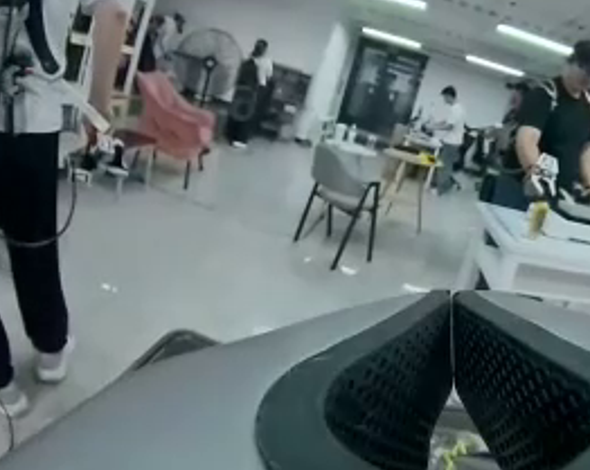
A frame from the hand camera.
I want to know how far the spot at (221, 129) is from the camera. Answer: The spot at (221, 129) sits about 480.8 cm away.
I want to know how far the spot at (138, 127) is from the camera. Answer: The spot at (138, 127) sits about 295.7 cm away.
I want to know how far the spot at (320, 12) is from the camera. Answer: The spot at (320, 12) sits about 408.2 cm away.
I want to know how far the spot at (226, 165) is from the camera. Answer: The spot at (226, 165) sits about 388.9 cm away.
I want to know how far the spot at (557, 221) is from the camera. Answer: The spot at (557, 221) sits about 118.5 cm away.
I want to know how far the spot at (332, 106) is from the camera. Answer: The spot at (332, 106) sits about 464.5 cm away.
